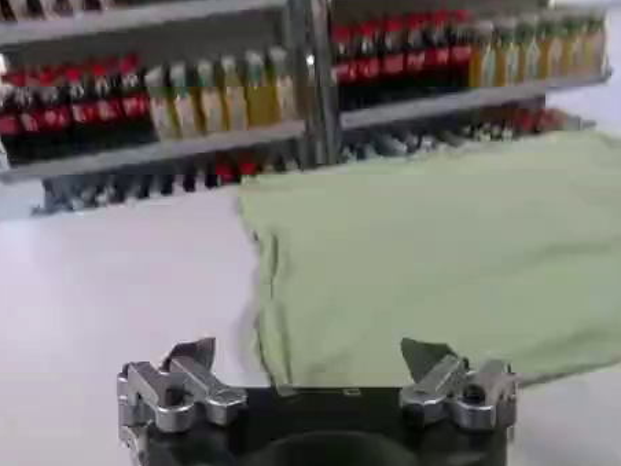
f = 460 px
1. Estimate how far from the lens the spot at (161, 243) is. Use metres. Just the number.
0.462
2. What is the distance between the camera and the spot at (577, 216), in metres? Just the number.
0.419
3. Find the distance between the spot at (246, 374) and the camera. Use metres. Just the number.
0.285
